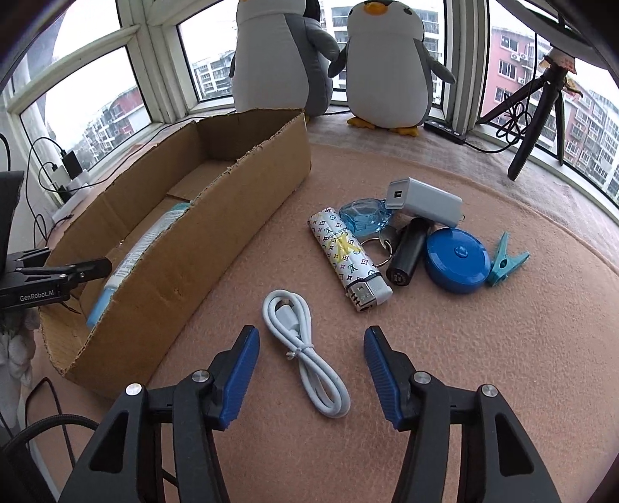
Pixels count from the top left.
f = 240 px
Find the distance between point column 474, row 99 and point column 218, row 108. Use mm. 572 mm
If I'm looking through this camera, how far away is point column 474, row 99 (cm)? 23.1 cm
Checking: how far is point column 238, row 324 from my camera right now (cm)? 14.2 cm
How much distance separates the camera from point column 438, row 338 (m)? 0.121 m
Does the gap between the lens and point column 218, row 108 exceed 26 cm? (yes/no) yes
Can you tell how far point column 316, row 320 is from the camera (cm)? 13.8 cm
